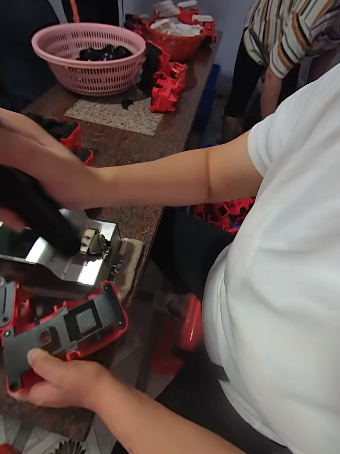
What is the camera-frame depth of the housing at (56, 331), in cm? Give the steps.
Edges: (1, 333), (124, 332)
Actual size parallel to the image plane ≈ 17.4 cm
Apparent size = √((124 − 1)² + (333 − 332)²) = 123 px
Focal length ≈ 200 px
Depth = focal length × actual size / apparent size = 200 × 17.4 / 123 = 28.3 cm
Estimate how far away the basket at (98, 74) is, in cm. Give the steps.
Edges: (32, 47), (144, 58)
Actual size parallel to the image plane ≈ 42.9 cm
Apparent size = √((144 − 32)² + (58 − 47)²) = 113 px
Depth = focal length × actual size / apparent size = 200 × 42.9 / 113 = 75.9 cm
